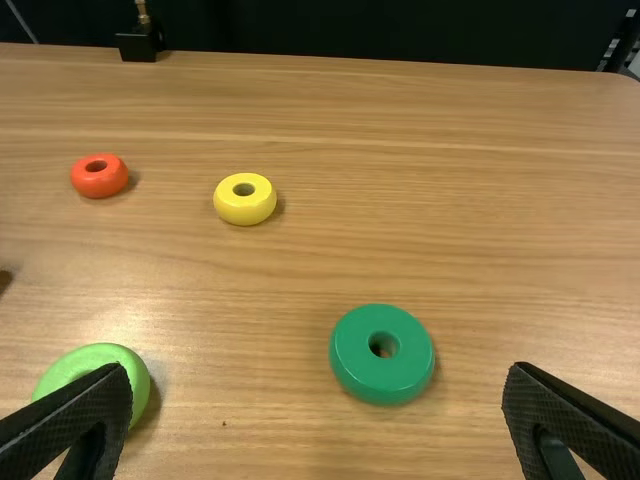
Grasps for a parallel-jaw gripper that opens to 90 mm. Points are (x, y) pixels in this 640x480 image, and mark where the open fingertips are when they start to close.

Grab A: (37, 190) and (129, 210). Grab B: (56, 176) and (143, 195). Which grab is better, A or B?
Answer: B

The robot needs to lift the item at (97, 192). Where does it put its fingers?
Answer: [[60, 194], [141, 170]]

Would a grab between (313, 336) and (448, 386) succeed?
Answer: Yes

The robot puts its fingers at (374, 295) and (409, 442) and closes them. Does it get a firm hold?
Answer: Yes

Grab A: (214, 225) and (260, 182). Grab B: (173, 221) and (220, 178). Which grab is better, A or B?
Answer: A

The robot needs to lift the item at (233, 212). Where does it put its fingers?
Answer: [[202, 209], [289, 201]]

